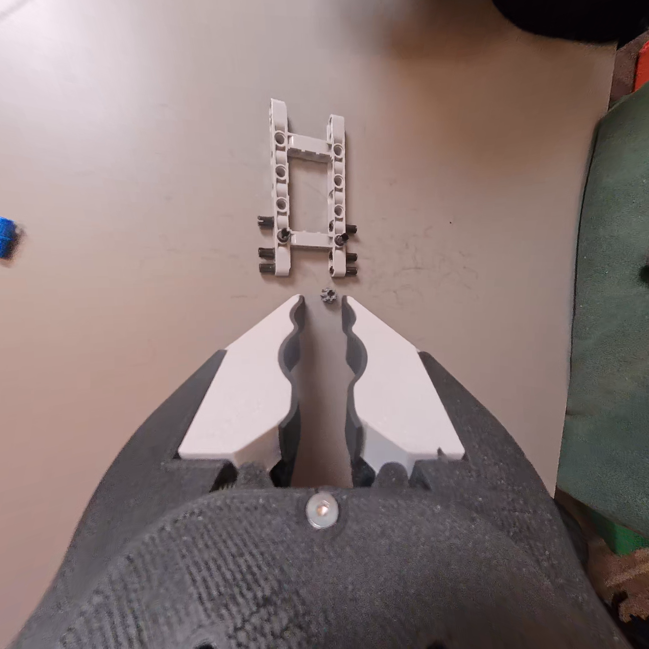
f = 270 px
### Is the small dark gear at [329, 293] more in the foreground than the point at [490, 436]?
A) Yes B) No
B) No

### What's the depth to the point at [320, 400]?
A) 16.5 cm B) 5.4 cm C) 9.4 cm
A) 16.5 cm

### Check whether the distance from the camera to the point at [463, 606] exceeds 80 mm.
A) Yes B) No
B) No

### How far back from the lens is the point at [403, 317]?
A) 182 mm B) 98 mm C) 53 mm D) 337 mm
A) 182 mm

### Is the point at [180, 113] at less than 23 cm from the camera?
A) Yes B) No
A) Yes

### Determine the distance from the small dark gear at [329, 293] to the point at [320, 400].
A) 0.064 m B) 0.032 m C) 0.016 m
A) 0.064 m

